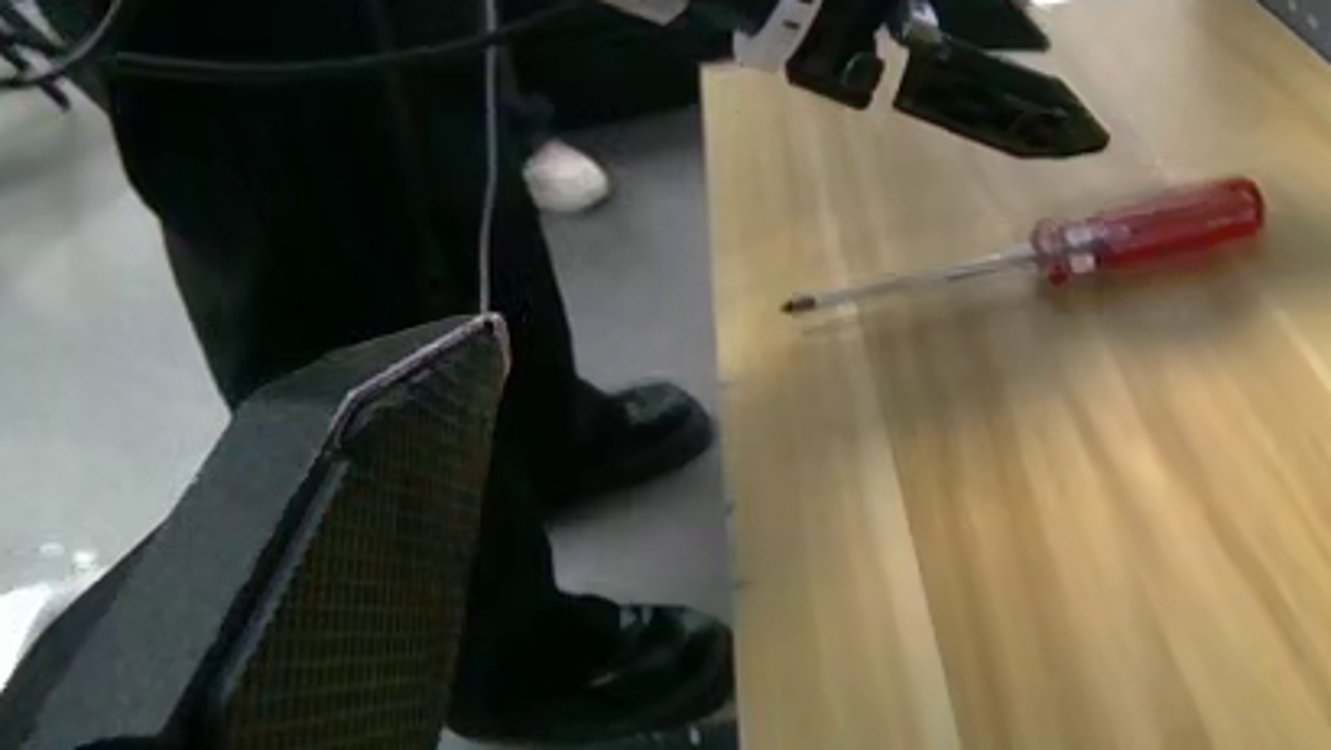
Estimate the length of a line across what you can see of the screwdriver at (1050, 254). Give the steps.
Physical span: about 18.3 cm
Edge pixels: (798, 314), (1262, 204)
Span in pixels = sqrt((1262 - 798)^2 + (314 - 204)^2) = 477 px
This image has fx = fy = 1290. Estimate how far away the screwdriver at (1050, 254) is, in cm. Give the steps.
Depth = focal length * physical span / span in pixels = 1290 * 18.3 / 477 = 49.5 cm
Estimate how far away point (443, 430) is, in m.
0.089
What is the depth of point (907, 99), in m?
0.422
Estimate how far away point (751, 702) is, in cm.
35.0
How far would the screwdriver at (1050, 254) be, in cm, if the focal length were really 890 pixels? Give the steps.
Depth = focal length * physical span / span in pixels = 890 * 18.3 / 477 = 34.1 cm
